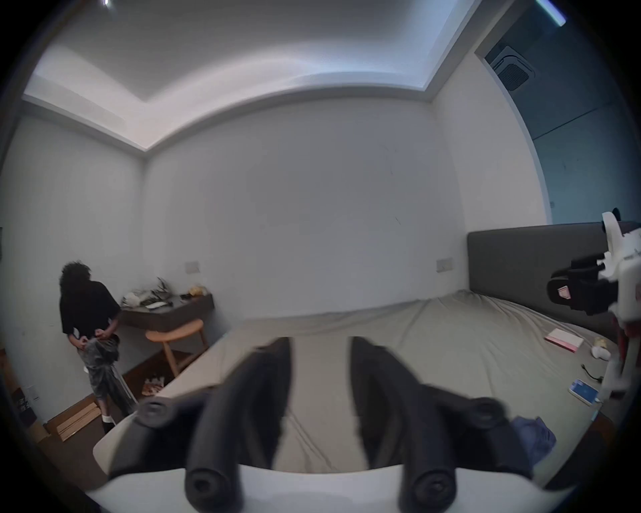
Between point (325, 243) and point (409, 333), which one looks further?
point (325, 243)

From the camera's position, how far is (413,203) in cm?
136.6

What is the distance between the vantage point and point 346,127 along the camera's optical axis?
4.442 feet

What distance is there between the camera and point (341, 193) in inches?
54.67

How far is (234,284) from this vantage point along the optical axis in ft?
4.798

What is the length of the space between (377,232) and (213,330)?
5.511 ft

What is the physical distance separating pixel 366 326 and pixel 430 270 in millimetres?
750

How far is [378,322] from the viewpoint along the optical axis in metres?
1.138

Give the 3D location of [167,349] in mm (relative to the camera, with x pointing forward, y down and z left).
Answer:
(804, 556, 920)

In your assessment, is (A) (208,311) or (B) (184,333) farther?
(A) (208,311)

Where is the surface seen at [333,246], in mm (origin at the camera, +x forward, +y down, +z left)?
(1411, -80, -91)

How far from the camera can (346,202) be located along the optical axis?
139.1 cm

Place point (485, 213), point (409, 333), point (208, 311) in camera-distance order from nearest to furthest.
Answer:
1. point (409, 333)
2. point (485, 213)
3. point (208, 311)

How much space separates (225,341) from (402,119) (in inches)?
89.31

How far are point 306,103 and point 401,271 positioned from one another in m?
1.686

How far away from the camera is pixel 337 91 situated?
1.250m

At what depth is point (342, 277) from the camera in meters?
1.419

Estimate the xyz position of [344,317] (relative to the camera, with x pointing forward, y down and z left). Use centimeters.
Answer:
(130.8, 43.1, -17.1)

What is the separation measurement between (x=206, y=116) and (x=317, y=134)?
1.092 metres

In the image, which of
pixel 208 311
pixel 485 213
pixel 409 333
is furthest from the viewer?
pixel 208 311

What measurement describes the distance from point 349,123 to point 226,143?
1114 millimetres

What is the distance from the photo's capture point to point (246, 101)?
1222mm
